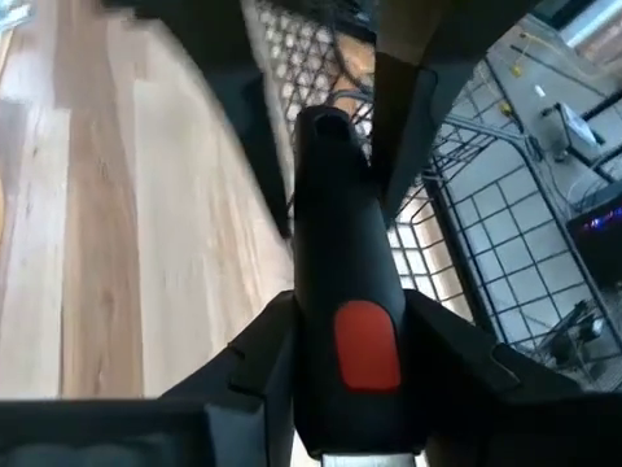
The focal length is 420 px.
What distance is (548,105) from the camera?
11.365 ft

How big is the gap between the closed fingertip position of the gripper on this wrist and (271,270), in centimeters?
22.5

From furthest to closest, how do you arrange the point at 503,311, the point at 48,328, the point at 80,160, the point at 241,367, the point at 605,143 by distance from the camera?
the point at 605,143
the point at 503,311
the point at 80,160
the point at 48,328
the point at 241,367

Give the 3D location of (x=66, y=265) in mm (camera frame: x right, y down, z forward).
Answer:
(-147, 19, 255)

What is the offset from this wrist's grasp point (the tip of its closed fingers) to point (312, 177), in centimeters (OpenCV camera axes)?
(-1.2, -3.4, 1.0)

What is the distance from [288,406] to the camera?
7.7cm

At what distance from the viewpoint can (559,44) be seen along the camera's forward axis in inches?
170.85

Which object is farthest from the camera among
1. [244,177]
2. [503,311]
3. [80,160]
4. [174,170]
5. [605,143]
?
[605,143]

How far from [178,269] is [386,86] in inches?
8.53

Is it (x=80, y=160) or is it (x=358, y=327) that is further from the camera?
(x=80, y=160)

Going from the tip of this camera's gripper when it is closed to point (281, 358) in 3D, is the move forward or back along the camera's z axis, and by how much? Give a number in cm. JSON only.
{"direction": "back", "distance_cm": 3.8}

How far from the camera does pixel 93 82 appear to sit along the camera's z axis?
12.83 inches

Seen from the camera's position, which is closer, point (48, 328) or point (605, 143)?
point (48, 328)

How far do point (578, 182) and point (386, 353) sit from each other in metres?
3.536

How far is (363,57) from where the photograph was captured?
553 millimetres

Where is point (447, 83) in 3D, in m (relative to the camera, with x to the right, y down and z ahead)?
(0.035, -0.038, 0.106)

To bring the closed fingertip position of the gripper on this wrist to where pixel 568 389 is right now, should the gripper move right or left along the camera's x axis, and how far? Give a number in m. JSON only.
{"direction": "right", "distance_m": 0.024}

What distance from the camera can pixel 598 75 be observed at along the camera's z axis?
4312 millimetres

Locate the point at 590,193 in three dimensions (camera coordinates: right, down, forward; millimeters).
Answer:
(1930, -273, 2867)

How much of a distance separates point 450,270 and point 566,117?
11.399 ft

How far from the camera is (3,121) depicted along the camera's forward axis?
275 millimetres

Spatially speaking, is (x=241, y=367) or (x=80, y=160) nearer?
(x=241, y=367)

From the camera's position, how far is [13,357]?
0.725 feet

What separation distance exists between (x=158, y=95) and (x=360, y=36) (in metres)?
0.330

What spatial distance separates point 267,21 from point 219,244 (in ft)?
0.994

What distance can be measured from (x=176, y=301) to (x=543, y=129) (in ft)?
11.618

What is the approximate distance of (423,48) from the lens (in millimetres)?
99
